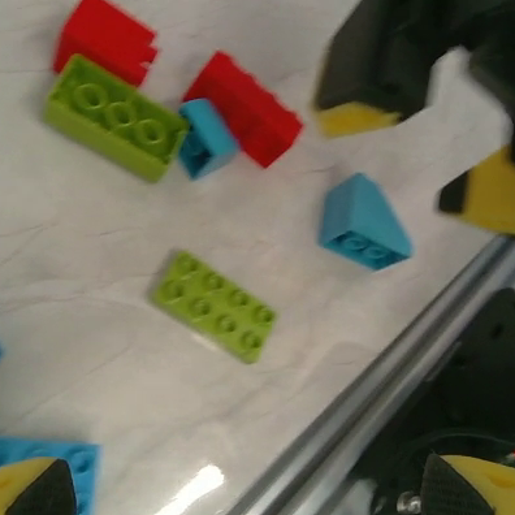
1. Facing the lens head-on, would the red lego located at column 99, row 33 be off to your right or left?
Right
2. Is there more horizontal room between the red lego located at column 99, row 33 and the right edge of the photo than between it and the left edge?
Yes
